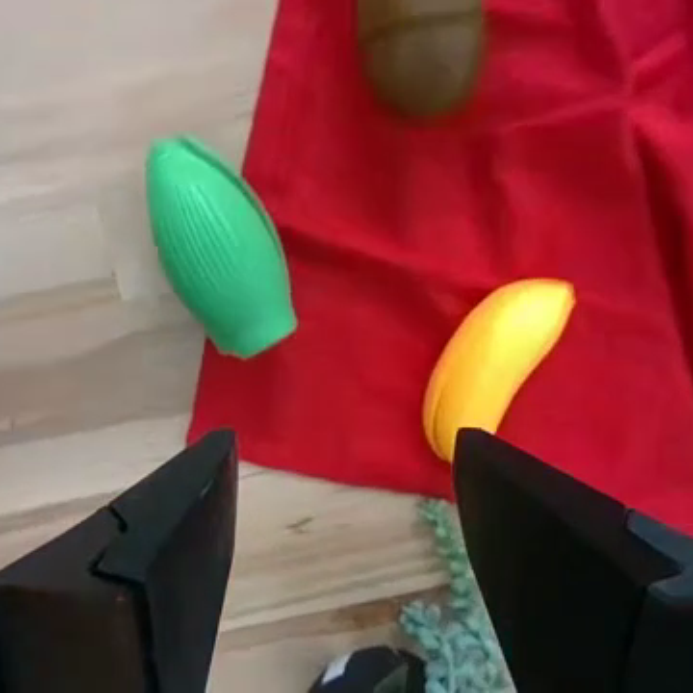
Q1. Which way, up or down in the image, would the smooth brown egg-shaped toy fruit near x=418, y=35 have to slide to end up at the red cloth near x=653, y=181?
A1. Down.

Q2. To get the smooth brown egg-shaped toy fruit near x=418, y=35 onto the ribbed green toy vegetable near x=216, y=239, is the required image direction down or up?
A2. Down.

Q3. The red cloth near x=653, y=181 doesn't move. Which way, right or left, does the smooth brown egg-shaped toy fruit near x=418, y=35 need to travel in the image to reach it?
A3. Right.

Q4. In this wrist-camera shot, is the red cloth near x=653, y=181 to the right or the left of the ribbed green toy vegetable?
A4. Right.

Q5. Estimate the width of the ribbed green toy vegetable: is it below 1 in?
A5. Nope.

